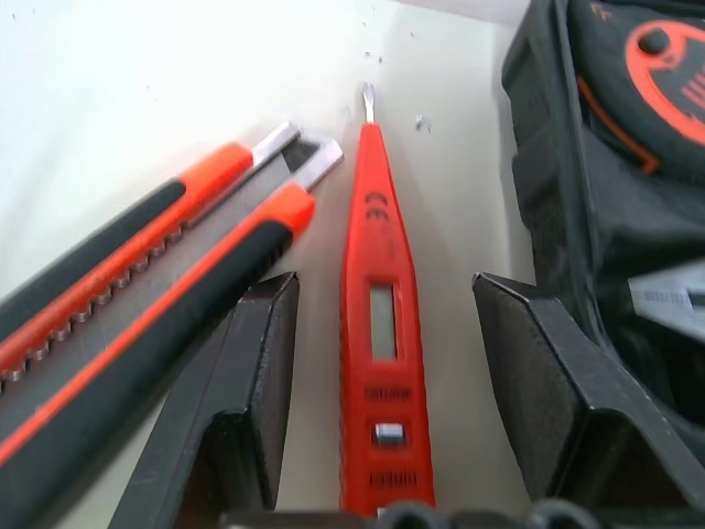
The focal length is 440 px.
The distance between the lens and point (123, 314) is 88 mm.
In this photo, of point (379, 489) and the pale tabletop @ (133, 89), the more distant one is the pale tabletop @ (133, 89).
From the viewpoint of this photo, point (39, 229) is 99 mm away.
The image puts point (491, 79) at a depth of 142 mm.
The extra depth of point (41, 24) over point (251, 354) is 57 mm.
